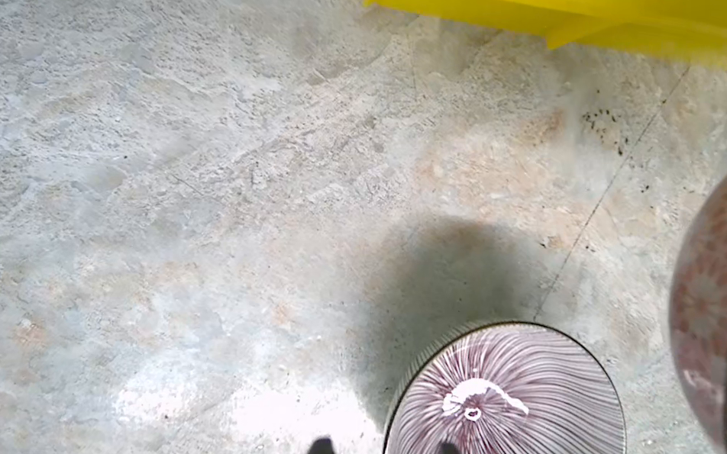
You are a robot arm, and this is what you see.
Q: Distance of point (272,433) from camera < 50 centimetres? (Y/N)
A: Y
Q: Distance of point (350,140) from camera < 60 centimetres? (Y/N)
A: Y
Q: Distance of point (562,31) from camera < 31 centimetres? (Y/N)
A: Y
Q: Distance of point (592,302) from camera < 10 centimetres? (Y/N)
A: N
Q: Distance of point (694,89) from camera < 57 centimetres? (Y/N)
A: Y
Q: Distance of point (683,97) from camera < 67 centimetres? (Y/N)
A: Y
